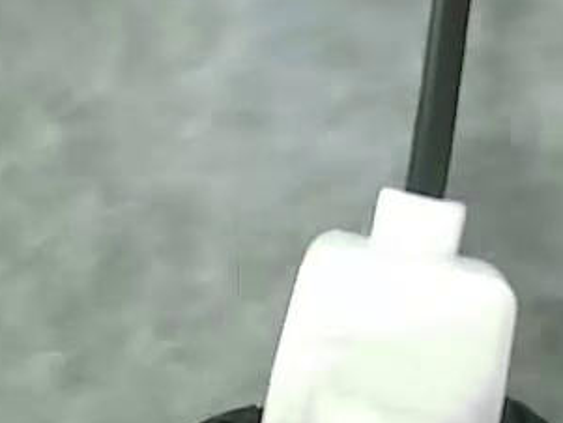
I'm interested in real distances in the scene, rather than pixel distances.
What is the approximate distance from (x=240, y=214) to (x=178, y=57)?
0.086ft

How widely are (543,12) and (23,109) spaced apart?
0.273ft

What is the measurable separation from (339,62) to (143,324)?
5.4 cm

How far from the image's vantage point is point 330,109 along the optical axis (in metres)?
0.137

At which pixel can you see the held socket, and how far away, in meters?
(391, 354), 0.113 meters

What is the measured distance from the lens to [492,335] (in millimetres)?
112

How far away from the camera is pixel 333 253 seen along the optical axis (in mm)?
116

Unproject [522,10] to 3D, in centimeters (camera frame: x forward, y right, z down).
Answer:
(13.1, 3.7, -3.1)

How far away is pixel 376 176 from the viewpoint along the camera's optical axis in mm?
137

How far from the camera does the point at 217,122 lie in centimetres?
14.0

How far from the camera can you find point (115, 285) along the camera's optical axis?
0.146 m

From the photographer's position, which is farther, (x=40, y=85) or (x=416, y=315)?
(x=40, y=85)

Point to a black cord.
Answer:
(447, 34)

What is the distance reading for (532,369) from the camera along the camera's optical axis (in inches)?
5.43

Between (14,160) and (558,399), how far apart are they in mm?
98

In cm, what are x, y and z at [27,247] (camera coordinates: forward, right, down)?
(14.7, -4.1, 0.6)

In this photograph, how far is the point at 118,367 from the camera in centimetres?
14.7

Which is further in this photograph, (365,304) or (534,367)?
(534,367)
